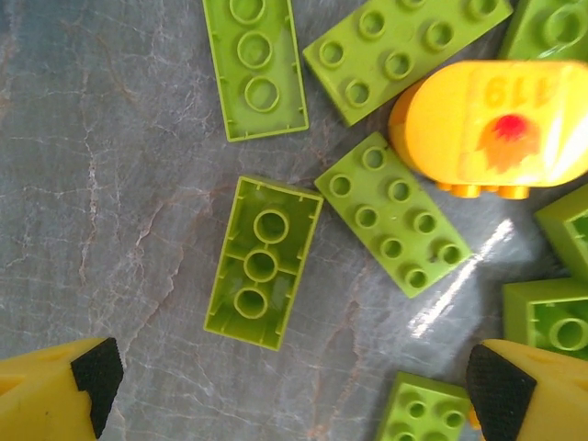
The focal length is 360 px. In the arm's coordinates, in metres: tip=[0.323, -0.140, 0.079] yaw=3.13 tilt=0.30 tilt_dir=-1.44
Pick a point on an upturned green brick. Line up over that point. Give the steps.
Upturned green brick: pixel (264, 262)
Where the gripper would land: (300, 293)
Offset right in the image ≈ -0.015 m
Offset up in the image ≈ 0.010 m
Image right, in the arm's axes = (cos(yaw), sin(yaw)) = (cos(3.13), sin(3.13)) = (-1.000, 0.012)
Image up, in the arm's axes = (-sin(yaw), cos(yaw)) = (-0.012, -1.000)
Move = offset right × image right + offset up × image up = -0.015 × (-1.000, 0.012) + 0.010 × (-0.012, -1.000) = (0.015, -0.010) m
New position = tip + move = (0.323, -0.140) + (0.015, -0.010) = (0.338, -0.150) m
Distance to move = √(0.015² + (-0.010)²) = 0.018 m
Lined up to begin with (within 0.02 m)? 0.018 < 0.02, so yes
